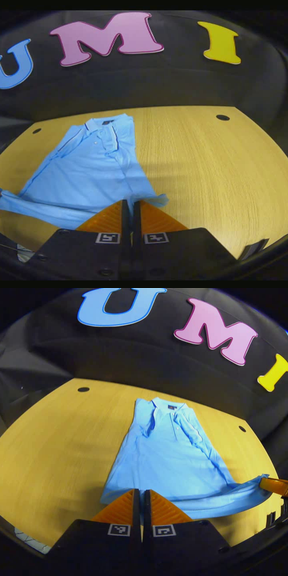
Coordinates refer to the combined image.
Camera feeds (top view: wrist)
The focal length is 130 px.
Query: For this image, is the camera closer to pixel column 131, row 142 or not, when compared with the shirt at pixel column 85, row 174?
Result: No
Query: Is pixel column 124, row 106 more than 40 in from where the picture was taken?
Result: No
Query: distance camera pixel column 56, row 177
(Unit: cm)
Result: Around 28.2 cm
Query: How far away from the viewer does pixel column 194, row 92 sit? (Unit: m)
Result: Around 0.531 m
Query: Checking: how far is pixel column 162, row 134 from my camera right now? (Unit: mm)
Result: Around 427 mm
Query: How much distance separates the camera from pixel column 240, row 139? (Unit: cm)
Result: Around 38.0 cm
